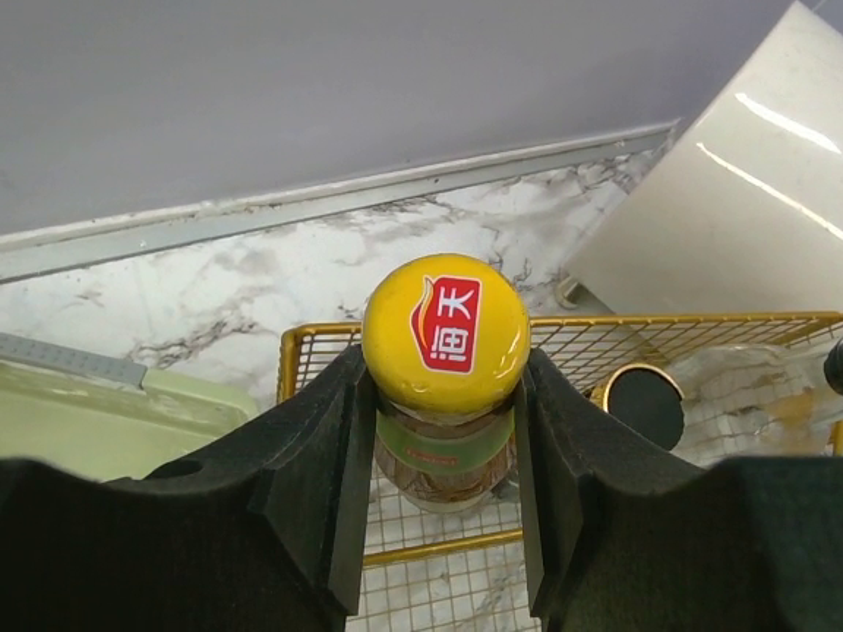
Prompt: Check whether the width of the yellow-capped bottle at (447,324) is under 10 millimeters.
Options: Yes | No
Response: No

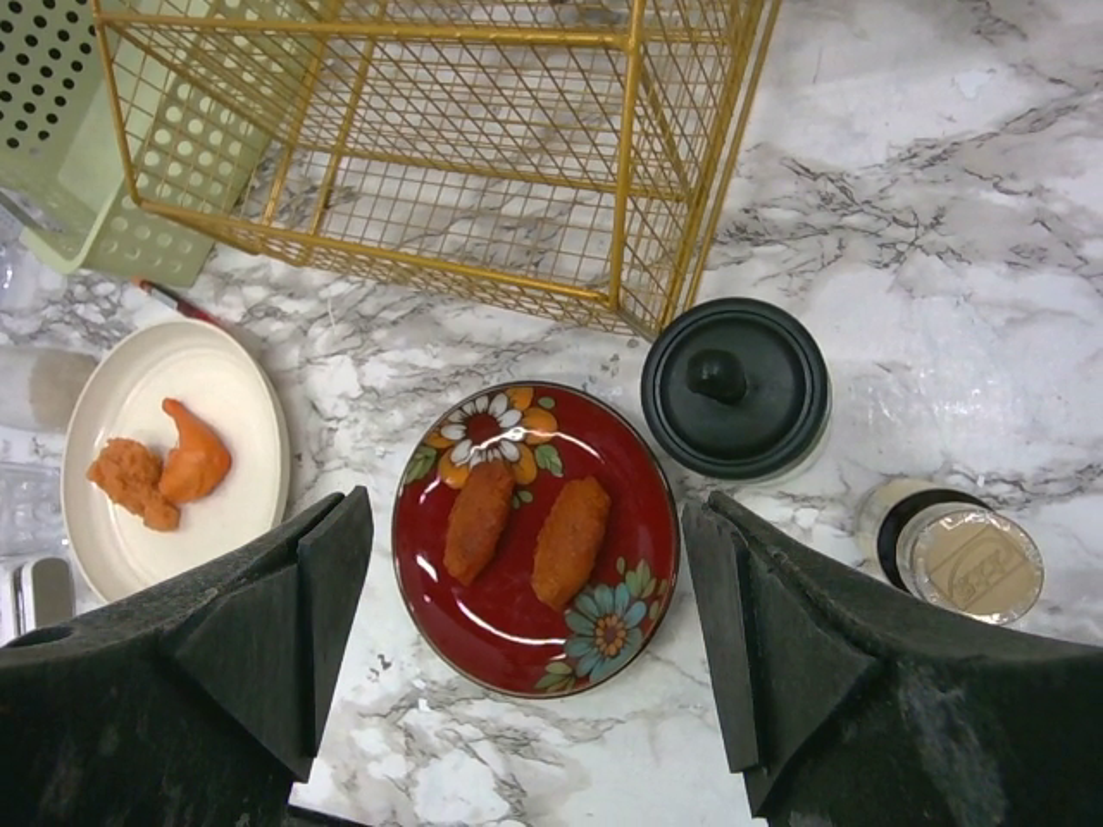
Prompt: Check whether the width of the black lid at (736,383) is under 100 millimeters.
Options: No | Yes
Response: Yes

